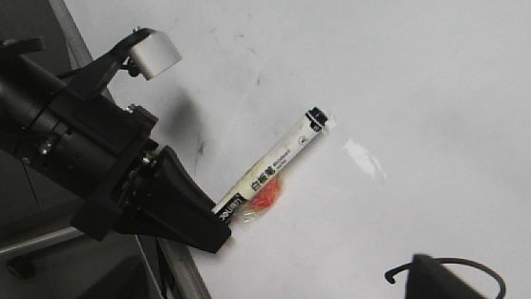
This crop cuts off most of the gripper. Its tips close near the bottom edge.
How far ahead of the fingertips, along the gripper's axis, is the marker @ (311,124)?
For the fingertips to be even with the marker @ (311,124), the arm must advance 0.196 meters.
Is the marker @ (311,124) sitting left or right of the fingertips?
From the hand's current position, the marker @ (311,124) is to the right.
